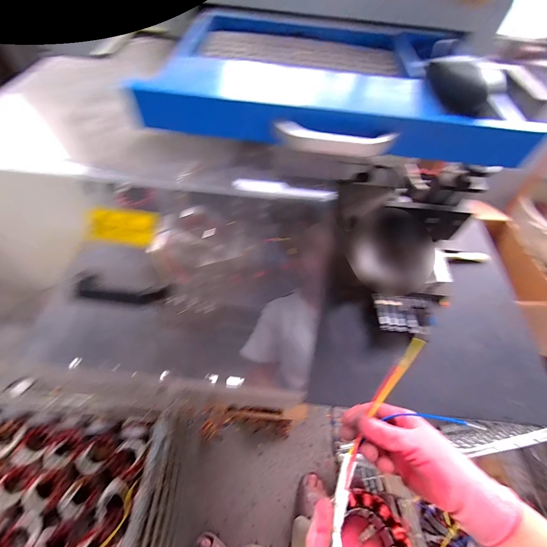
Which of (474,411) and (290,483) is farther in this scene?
(290,483)

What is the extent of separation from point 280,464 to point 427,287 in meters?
0.916

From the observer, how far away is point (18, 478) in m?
0.723

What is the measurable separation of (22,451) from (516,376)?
47.36 inches

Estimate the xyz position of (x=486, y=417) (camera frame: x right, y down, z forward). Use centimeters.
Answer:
(37.7, 25.4, 48.3)

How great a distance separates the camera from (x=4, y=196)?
3.377 ft

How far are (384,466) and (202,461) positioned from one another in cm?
92.0

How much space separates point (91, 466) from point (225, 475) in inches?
18.42

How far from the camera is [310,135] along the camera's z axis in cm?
29.1

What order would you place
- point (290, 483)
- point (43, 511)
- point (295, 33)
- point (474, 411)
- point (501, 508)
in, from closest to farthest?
point (501, 508), point (295, 33), point (474, 411), point (43, 511), point (290, 483)

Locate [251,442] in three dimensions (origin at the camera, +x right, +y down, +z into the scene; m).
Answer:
(-0.085, 0.660, 1.076)

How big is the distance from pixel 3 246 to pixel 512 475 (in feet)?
6.705

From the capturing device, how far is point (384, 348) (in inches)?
20.27

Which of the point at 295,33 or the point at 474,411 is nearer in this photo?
the point at 295,33

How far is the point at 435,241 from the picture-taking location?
654 millimetres

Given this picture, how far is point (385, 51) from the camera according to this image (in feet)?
1.322

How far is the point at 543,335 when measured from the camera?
107.5 centimetres

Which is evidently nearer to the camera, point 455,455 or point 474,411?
point 455,455

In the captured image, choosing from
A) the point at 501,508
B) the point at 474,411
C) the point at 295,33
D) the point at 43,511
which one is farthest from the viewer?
the point at 43,511

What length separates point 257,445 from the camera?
107.5 centimetres

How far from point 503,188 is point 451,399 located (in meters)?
1.142

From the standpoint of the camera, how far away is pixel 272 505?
1012mm

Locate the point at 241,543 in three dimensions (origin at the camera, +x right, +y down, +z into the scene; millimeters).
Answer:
(-108, 907, 938)
